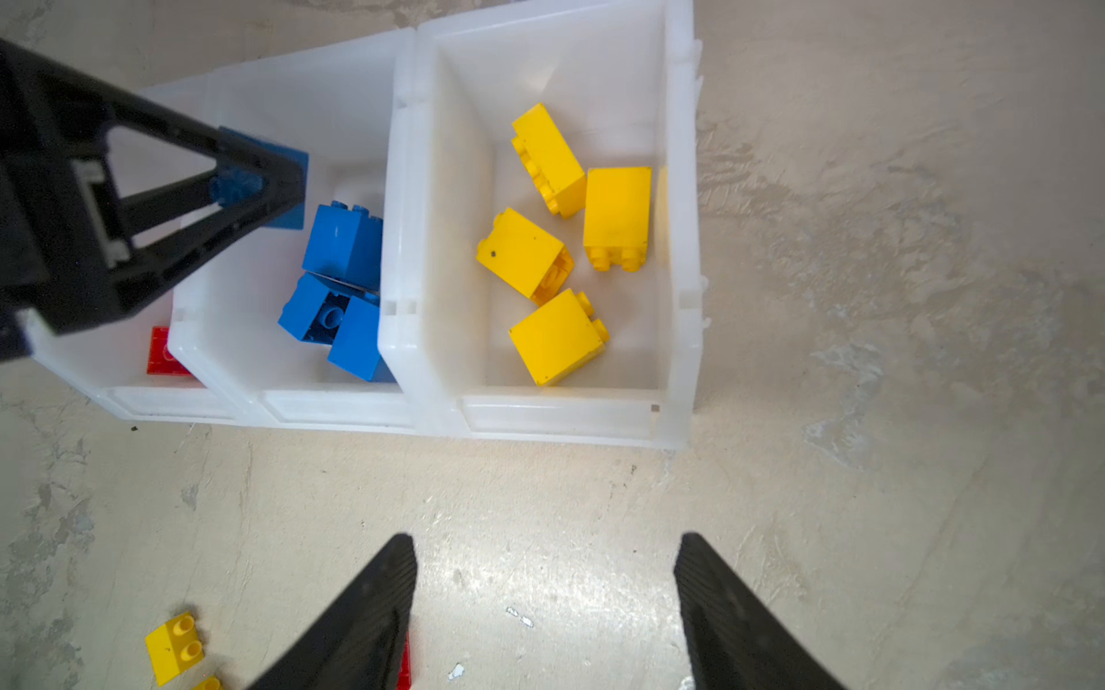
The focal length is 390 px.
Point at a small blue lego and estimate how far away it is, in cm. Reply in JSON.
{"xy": [347, 233], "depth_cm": 22.9}
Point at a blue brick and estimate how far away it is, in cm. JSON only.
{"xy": [312, 314], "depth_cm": 21.0}
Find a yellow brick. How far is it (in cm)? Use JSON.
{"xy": [554, 168], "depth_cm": 20.4}
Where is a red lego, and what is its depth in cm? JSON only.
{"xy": [159, 363], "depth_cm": 26.9}
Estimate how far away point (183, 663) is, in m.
0.252
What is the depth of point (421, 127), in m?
0.173
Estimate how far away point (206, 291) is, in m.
0.194
